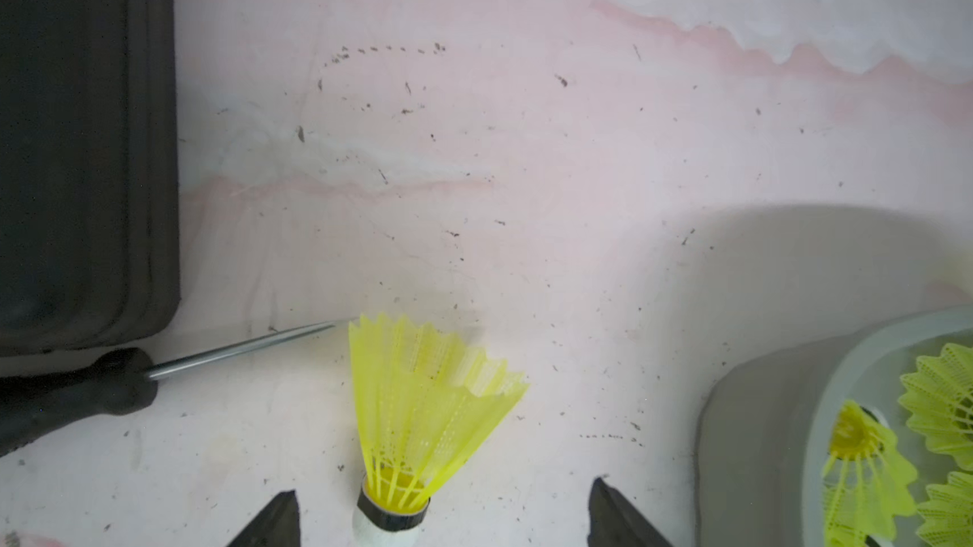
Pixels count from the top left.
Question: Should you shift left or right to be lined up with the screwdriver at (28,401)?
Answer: Left.

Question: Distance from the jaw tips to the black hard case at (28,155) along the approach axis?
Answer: 2.7 centimetres.

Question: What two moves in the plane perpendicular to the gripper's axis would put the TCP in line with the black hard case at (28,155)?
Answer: The gripper should go 9.3 centimetres left and 7.6 centimetres up.

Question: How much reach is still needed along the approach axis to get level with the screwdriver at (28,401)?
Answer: It's 2.8 centimetres.

